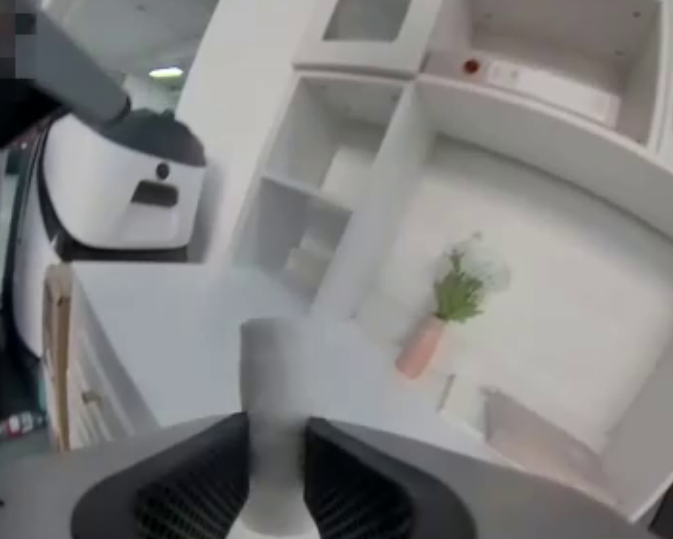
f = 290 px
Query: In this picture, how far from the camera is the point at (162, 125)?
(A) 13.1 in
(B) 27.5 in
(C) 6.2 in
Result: (B) 27.5 in
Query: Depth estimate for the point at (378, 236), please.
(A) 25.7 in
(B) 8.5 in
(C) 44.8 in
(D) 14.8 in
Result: (A) 25.7 in
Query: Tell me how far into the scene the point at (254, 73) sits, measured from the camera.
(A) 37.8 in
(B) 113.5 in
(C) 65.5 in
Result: (A) 37.8 in
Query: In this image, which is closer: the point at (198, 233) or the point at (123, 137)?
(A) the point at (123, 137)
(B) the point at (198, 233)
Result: (A) the point at (123, 137)
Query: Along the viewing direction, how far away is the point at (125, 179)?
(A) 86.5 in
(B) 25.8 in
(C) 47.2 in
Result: (B) 25.8 in
